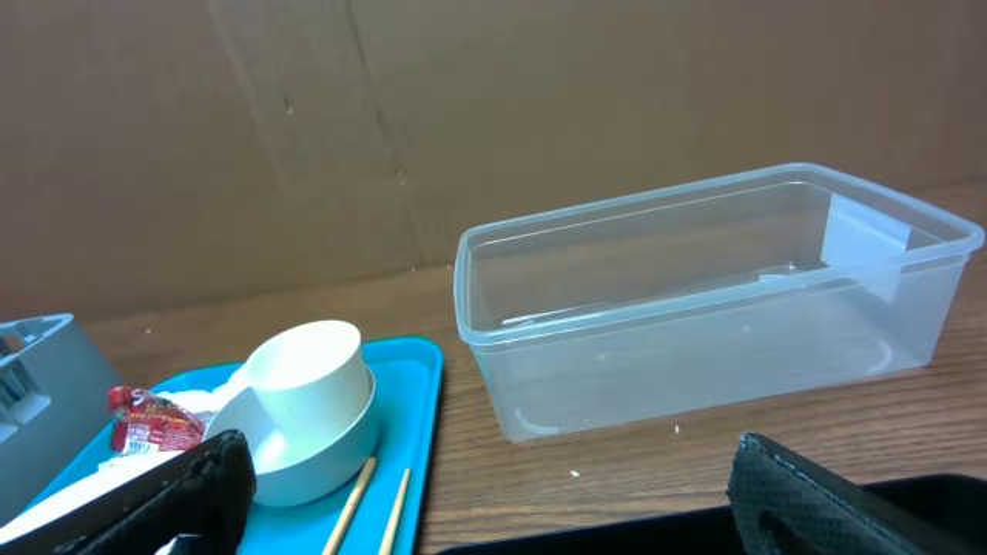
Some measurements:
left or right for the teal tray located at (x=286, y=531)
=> Left.
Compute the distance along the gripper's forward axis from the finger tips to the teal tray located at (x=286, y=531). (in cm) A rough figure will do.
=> ~15cm.
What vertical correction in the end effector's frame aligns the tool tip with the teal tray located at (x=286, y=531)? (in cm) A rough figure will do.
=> Down 21cm.
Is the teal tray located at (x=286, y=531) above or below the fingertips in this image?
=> Below.
